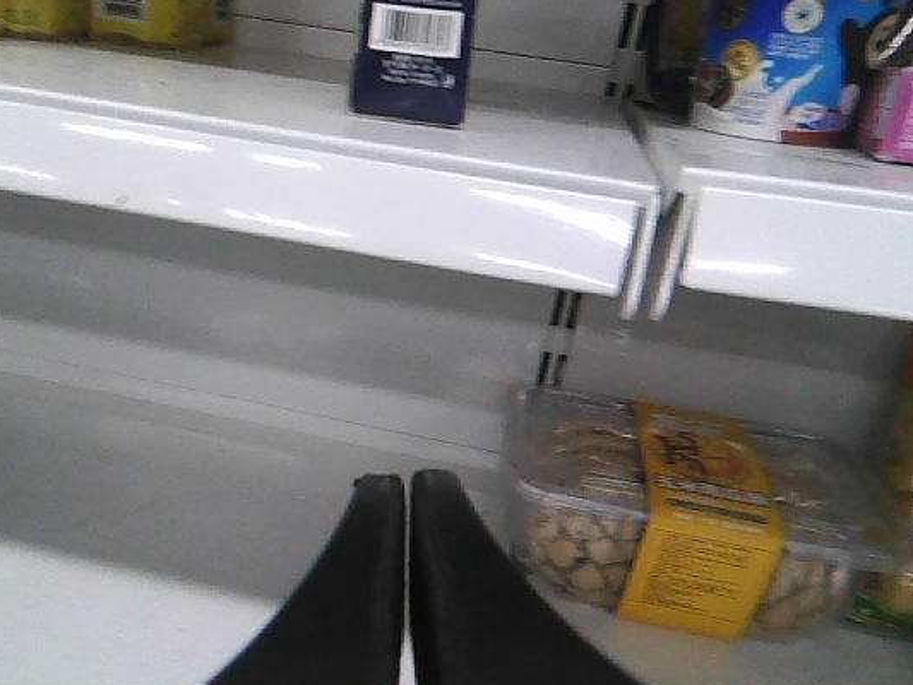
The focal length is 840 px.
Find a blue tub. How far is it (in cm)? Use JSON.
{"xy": [787, 35], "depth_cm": 33.7}
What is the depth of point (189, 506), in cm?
57.8
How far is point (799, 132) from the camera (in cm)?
35.0
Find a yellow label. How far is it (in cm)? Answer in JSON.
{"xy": [692, 514], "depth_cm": 46.7}
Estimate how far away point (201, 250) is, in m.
0.657
